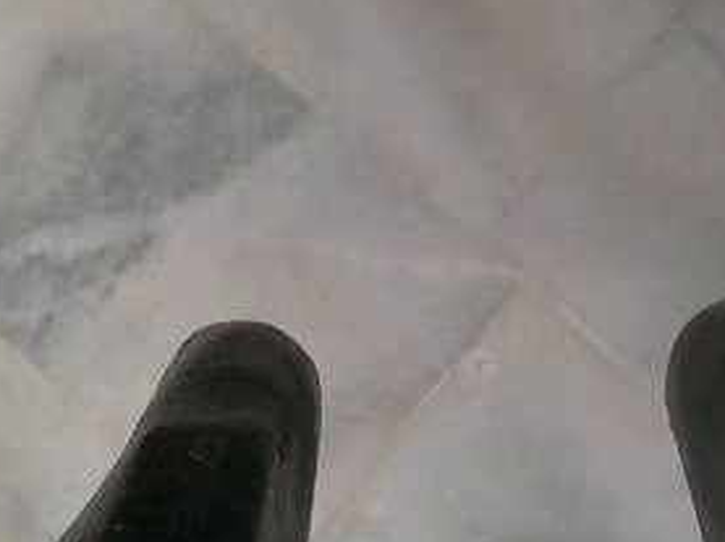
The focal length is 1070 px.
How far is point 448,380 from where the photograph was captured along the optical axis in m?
0.67

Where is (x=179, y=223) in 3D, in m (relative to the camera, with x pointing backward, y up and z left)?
(-0.708, 0.030, 0.119)

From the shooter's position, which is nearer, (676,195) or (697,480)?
(697,480)

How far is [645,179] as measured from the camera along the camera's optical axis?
672 mm

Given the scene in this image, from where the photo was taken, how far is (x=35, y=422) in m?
0.70

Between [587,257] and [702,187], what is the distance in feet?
0.28

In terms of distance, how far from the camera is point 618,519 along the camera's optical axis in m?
0.64

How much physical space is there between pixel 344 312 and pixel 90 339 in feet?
0.55

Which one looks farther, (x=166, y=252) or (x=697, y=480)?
(x=166, y=252)

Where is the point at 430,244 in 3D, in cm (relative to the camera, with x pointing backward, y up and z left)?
(-68.2, 1.6, -4.4)

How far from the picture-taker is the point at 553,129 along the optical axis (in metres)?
0.69

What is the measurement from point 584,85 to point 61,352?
38.2 centimetres

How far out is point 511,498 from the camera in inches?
25.58

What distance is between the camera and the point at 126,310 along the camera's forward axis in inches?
27.71

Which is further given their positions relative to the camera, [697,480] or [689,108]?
[689,108]

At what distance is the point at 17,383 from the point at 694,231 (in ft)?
1.47

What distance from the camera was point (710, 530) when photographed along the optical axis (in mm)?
103

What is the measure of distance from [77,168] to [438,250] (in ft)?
0.81

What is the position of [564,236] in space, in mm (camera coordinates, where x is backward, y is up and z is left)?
(-672, 21, -129)

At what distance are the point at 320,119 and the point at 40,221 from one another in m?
0.20

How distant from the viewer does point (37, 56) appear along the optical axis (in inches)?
29.13
